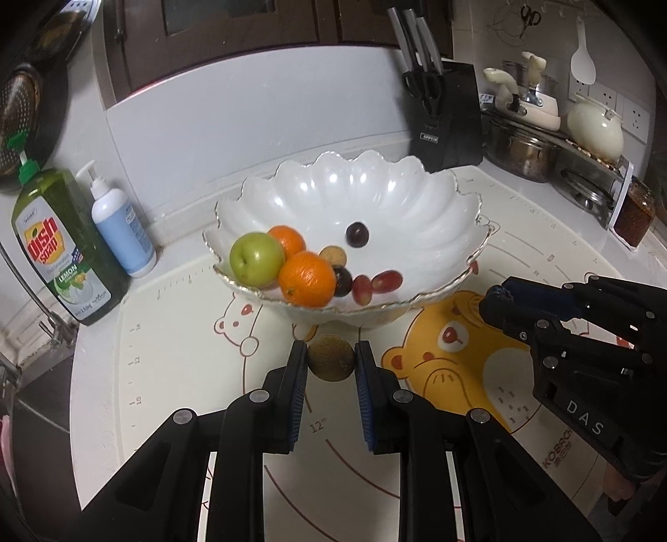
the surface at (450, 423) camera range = 0.066m
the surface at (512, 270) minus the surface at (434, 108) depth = -0.096m
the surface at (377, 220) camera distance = 0.319m
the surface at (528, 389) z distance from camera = 0.154m
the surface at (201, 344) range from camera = 0.222m
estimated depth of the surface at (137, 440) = 0.149m
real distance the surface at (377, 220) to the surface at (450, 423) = 0.283m
